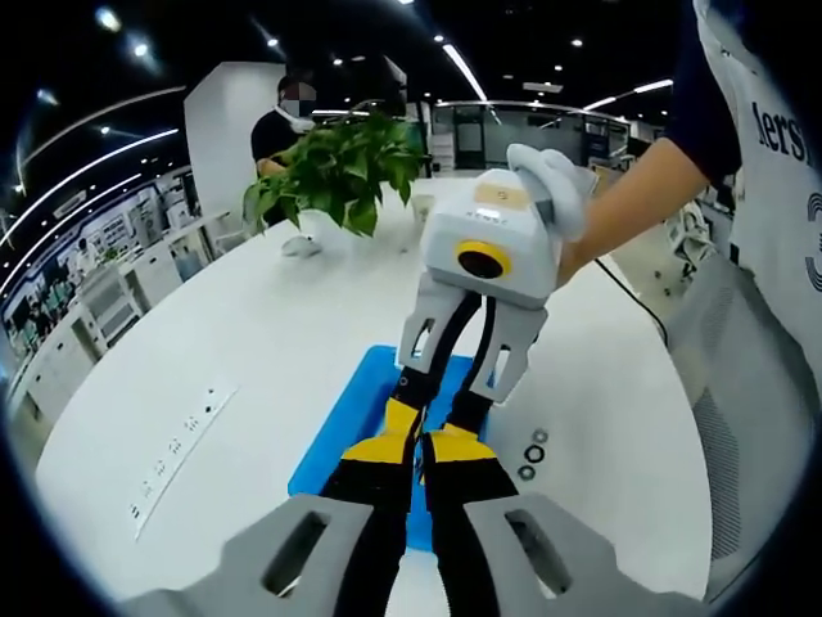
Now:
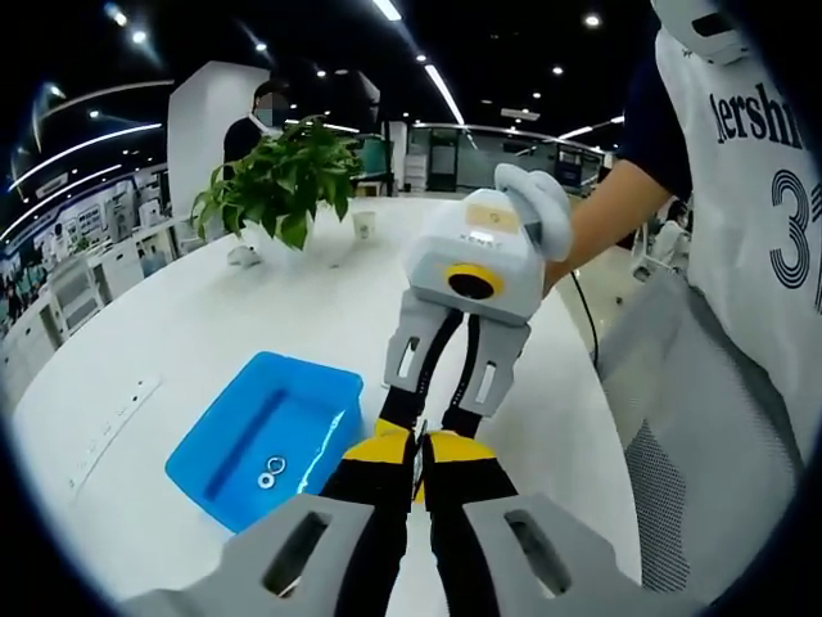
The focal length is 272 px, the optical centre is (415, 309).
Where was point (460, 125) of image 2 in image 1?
[483, 101]
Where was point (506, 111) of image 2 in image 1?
[528, 84]
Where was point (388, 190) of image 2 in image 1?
[427, 171]
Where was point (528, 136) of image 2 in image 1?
[552, 109]
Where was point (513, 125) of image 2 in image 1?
[536, 98]
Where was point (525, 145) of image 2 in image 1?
[550, 118]
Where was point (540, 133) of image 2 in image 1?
[564, 105]
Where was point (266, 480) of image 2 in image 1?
hidden
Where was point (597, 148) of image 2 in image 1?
[622, 118]
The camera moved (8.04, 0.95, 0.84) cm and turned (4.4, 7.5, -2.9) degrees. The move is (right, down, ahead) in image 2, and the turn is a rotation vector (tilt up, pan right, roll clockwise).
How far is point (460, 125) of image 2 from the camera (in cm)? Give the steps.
Same point in image 1: (483, 101)
Lens distortion: too large to triangulate
Estimated depth: about 509.4 cm
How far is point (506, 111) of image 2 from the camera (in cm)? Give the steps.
Same point in image 1: (528, 84)
Lens distortion: too large to triangulate
Estimated depth: about 429.5 cm
